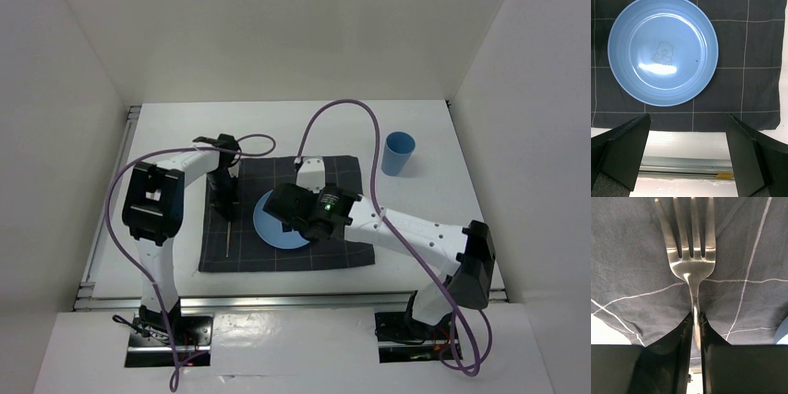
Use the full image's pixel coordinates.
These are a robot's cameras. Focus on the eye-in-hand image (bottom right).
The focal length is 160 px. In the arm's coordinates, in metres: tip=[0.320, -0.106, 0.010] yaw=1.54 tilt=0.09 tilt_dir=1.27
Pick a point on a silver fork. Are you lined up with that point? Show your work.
Silver fork: at (692, 259)
Spot straight below the gripper: (695, 315)
Error right in the image ≈ 0.000 m
Error up in the image ≈ 0.072 m
Image right, in the arm's axes = (cos(yaw), sin(yaw)) = (cos(1.54), sin(1.54)) = (0.031, 1.000)
Image up, in the arm's axes = (-sin(yaw), cos(yaw)) = (-1.000, 0.031)
Move = error right × image right + error up × image up = 0.000 × (0.031, 1.000) + 0.072 × (-1.000, 0.031) = (-0.072, 0.002) m
Goal = tip + move = (0.320, -0.106) + (-0.072, 0.002) = (0.248, -0.104) m
Length of the move = √((-0.072)² + 0.002²) = 0.072 m
Lined up (within 0.02 m)? 0.072 ≥ 0.02, so no
